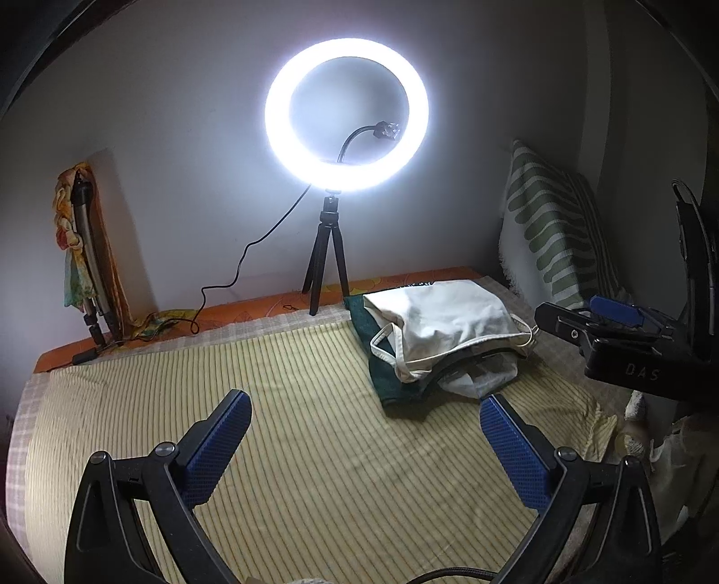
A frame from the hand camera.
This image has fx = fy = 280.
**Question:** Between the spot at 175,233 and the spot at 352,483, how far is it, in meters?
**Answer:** 0.468m

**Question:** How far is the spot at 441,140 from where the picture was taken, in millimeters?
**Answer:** 513mm

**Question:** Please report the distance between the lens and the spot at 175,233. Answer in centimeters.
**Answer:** 38.6cm

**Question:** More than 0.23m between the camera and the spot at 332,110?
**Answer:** yep

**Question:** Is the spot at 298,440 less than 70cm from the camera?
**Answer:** yep

